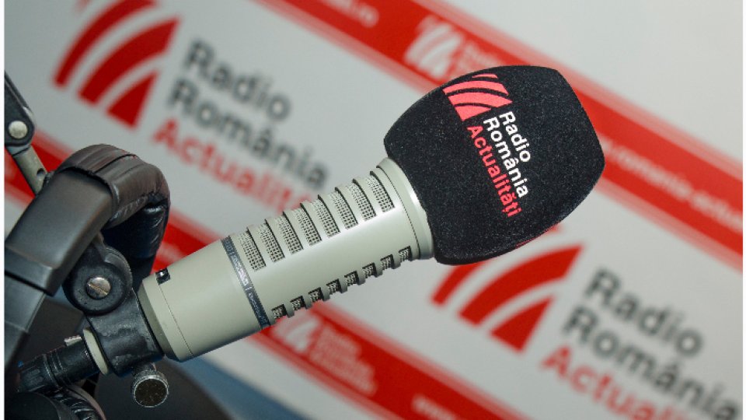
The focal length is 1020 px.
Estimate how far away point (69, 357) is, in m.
0.526
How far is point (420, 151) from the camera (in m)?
0.569
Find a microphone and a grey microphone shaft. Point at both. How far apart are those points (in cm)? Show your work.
Microphone: at (393, 210), depth ≈ 55.4 cm
Grey microphone shaft: at (287, 263), depth ≈ 54.3 cm
Offset across the image ≈ 6.4 cm
Depth offset = 55.4 - 54.3 = 1.1 cm
Distance = √(offset across the image² + depth offset²) = √(6.4² + 1.1²) = 6.5 cm
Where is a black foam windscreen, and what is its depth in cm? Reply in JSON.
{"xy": [496, 158], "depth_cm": 55.5}
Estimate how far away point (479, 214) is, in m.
0.562
